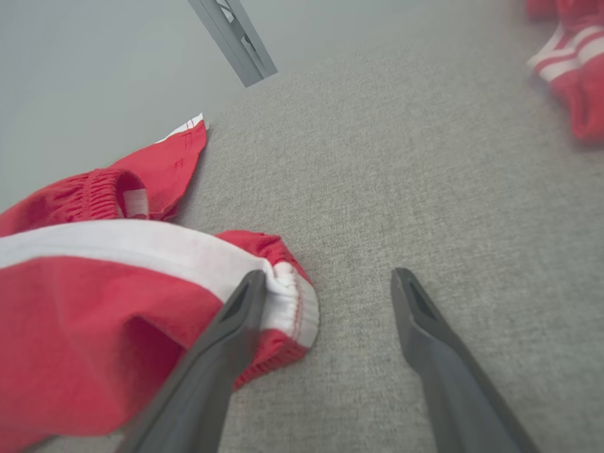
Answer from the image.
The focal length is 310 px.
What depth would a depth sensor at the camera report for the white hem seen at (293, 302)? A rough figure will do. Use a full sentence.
Judging by eye, the white hem seen at (293, 302) is 4in from the camera.
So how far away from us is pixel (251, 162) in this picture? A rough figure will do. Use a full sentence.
The camera depth at pixel (251, 162) is 8in.
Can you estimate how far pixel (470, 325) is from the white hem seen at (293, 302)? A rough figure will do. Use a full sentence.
The real-world distance between the white hem seen at (293, 302) and pixel (470, 325) is approximately 2in.
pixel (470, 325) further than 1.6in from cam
Yes.
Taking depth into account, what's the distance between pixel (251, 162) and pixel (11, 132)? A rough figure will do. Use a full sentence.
distance from pixel (251, 162) to pixel (11, 132) is roughly 34in
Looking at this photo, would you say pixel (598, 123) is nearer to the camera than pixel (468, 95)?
Yes.
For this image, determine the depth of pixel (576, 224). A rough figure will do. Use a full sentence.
From where the picture was taken, pixel (576, 224) is about 3in away.
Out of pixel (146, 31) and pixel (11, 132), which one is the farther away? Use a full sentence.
Comparing pixel (146, 31) with pixel (11, 132), the object at greater depth is pixel (11, 132).
